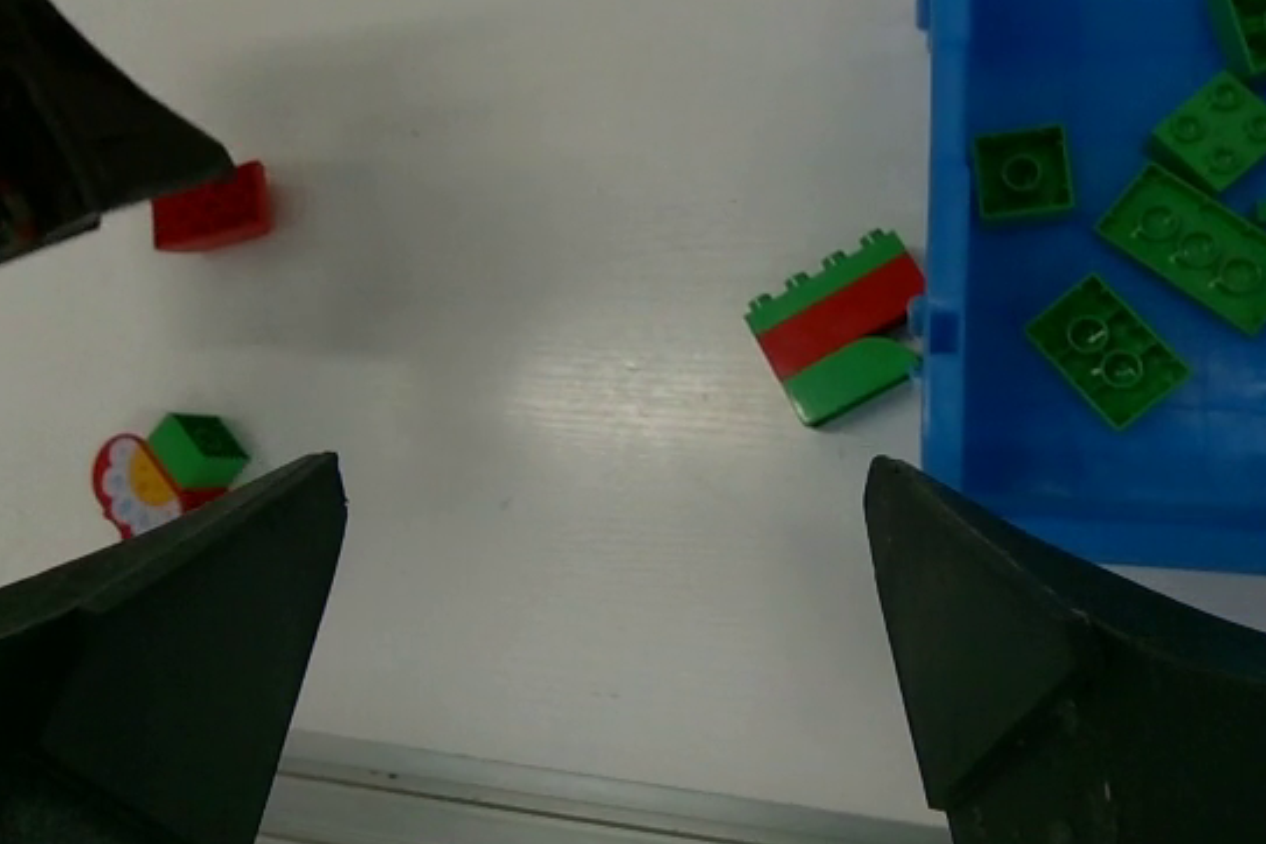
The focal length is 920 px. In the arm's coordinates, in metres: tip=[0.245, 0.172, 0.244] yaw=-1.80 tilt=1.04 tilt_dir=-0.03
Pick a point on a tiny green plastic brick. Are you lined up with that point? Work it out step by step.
Tiny green plastic brick: at (1225, 131)
Spot straight below the gripper: (814, 488)
Offset right in the picture ≈ 0.147 m
Offset up in the picture ≈ 0.122 m
Picture right, in the arm's axes = (cos(yaw), sin(yaw)) = (cos(-1.80), sin(-1.80)) = (-0.227, -0.974)
Picture up, in the arm's axes = (-sin(yaw), cos(yaw)) = (0.974, -0.227)
Move = offset right * picture right + offset up * picture up = 0.147 * (-0.227, -0.974) + 0.122 * (0.974, -0.227) = (0.085, -0.171) m
Target = tip + move = (0.245, 0.172) + (0.085, -0.171) = (0.330, 0.001) m
Distance to move = sqrt(0.085^2 + (-0.171)^2) = 0.191 m
Lined up (within 0.02 m)? 0.191 >= 0.02, so no
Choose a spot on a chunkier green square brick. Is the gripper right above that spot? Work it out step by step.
Chunkier green square brick: at (199, 451)
Spot straight below the gripper: (814, 488)
Offset right in the picture ≈ -0.271 m
Offset up in the picture ≈ 0.017 m
Picture right, in the arm's axes = (cos(yaw), sin(yaw)) = (cos(-1.80), sin(-1.80)) = (-0.227, -0.974)
Picture up, in the arm's axes = (-sin(yaw), cos(yaw)) = (0.974, -0.227)
Move = offset right * picture right + offset up * picture up = -0.271 * (-0.227, -0.974) + 0.017 * (0.974, -0.227) = (0.078, 0.260) m
Target = tip + move = (0.245, 0.172) + (0.078, 0.260) = (0.323, 0.432) m
Distance to move = sqrt(0.078^2 + 0.260^2) = 0.271 m
Lined up (within 0.02 m)? 0.271 >= 0.02, so no
